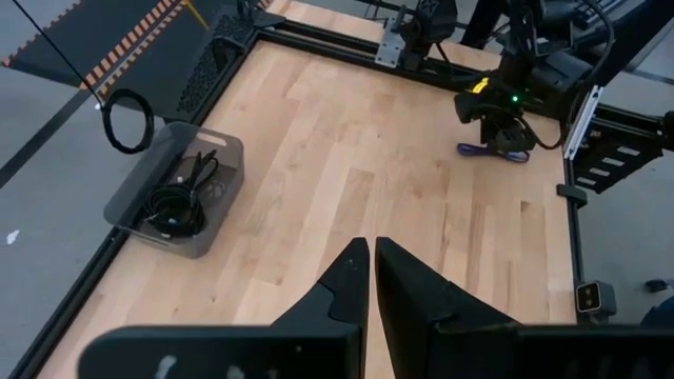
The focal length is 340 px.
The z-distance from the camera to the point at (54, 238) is 136 centimetres.
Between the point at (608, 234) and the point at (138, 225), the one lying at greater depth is the point at (608, 234).
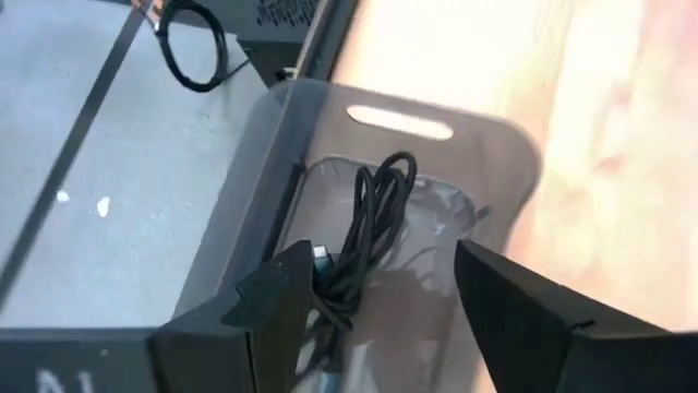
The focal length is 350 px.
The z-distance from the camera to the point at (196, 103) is 127 centimetres.
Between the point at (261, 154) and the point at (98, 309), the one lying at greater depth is the point at (98, 309).
